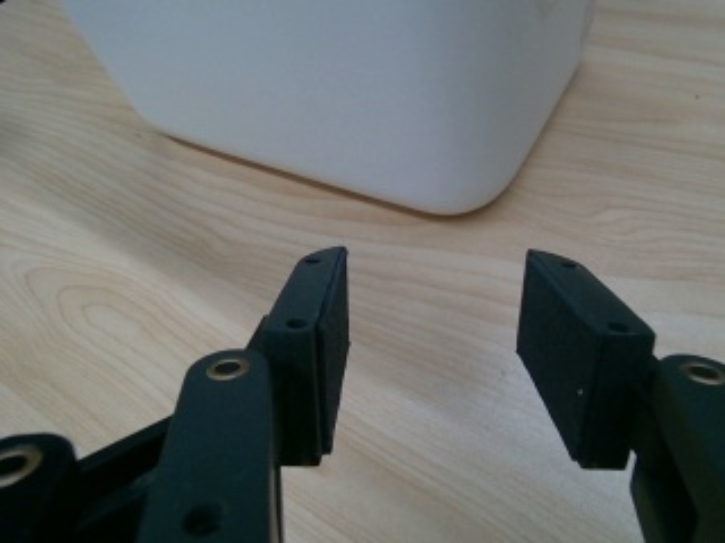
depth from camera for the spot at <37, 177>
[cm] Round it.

around 33 cm

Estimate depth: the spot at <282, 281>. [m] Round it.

around 0.23 m

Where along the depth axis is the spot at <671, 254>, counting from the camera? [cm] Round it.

around 20 cm

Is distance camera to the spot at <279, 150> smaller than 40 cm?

yes

